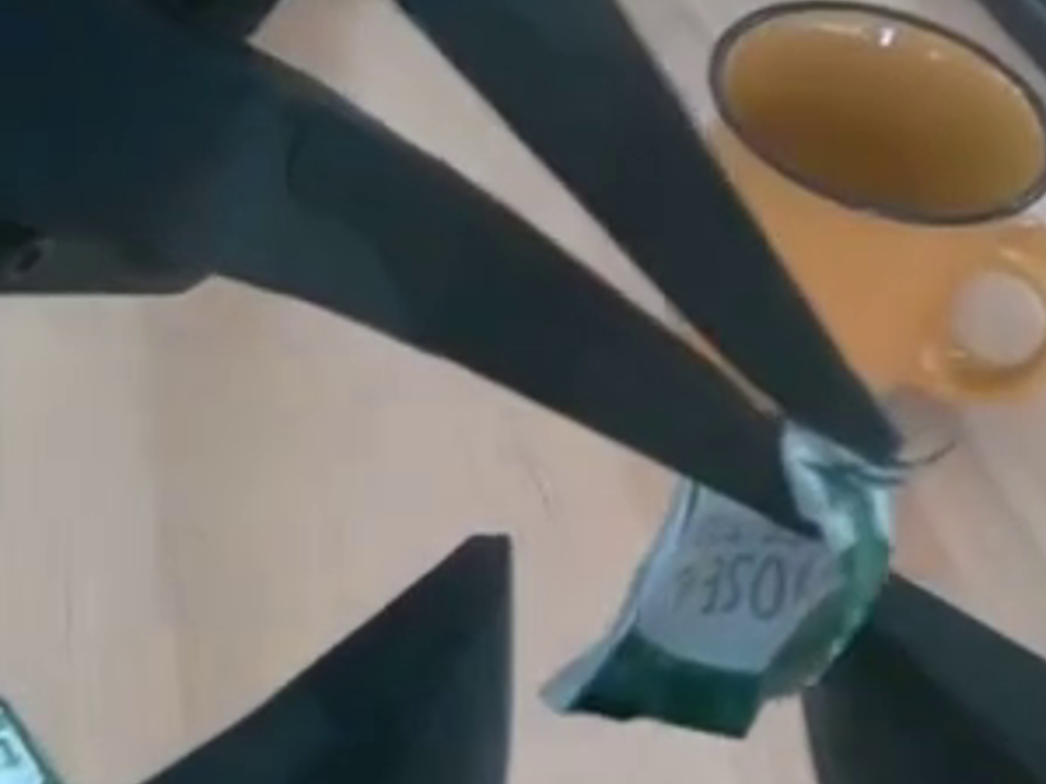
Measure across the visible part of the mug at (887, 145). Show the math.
True size ≈ 14.7 cm
Opposite edges: (797, 5), (1042, 384)
Size in the image = √((1042 - 797)² + (384 - 5)²) = 451 px
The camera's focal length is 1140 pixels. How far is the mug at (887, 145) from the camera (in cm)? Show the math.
Distance = focal length · true size / size in the image = 1140 · 14.7 / 451 = 37.2 cm
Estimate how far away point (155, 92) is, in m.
0.087
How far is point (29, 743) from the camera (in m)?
0.285
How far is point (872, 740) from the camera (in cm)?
8.8
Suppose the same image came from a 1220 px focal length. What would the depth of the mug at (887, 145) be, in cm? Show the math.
Distance = focal length · true size / size in the image = 1220 · 14.7 / 451 = 39.8 cm
